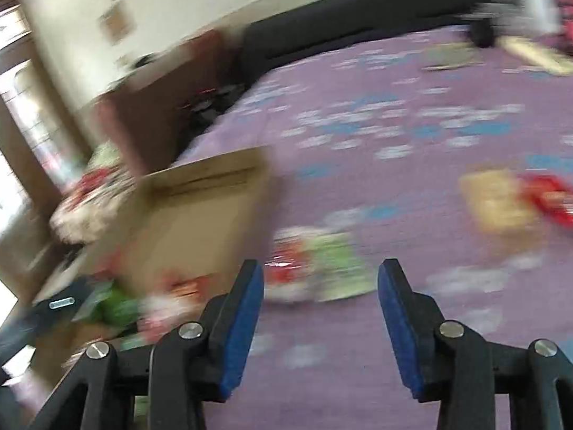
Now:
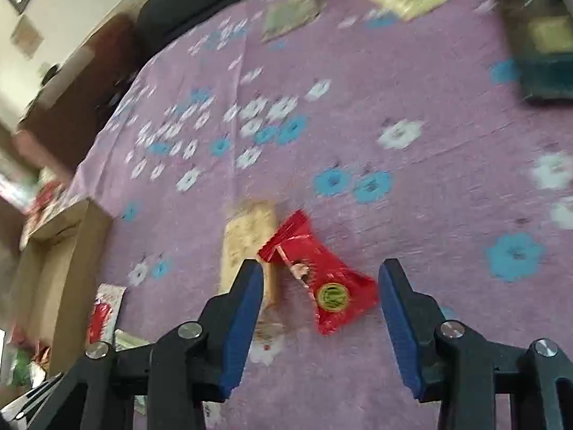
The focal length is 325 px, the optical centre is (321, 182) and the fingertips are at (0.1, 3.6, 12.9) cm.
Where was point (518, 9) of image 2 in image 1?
out of view
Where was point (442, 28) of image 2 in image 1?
out of view
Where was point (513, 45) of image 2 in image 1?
out of view
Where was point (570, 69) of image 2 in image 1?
out of view
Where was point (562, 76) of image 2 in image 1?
out of view
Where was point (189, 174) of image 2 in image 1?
[400, 147]
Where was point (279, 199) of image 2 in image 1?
[509, 167]
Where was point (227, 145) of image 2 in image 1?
[438, 132]
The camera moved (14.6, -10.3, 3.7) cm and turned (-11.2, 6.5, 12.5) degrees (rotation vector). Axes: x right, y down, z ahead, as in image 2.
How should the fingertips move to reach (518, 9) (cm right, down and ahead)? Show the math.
Same point in image 1: out of view, so can't triangulate
Depth by eye ≈ 19.8 cm
Right of the camera ≈ 15.9 cm
Down from the camera ≈ -14.0 cm
Offset = (right, down, depth) - fingertips = (15.9, -14.0, 19.8) - (0.1, 3.6, 12.9) = (15.8, -17.6, 6.9) cm
Would closing now pinch that exact spot? no
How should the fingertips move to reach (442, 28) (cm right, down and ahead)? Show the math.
Same point in image 1: out of view, so can't triangulate
Depth by eye ≈ 24.2 cm
Right of the camera ≈ 10.4 cm
Down from the camera ≈ -13.2 cm
Offset = (right, down, depth) - fingertips = (10.4, -13.2, 24.2) - (0.1, 3.6, 12.9) = (10.3, -16.8, 11.3) cm
Would closing now pinch that exact spot? no
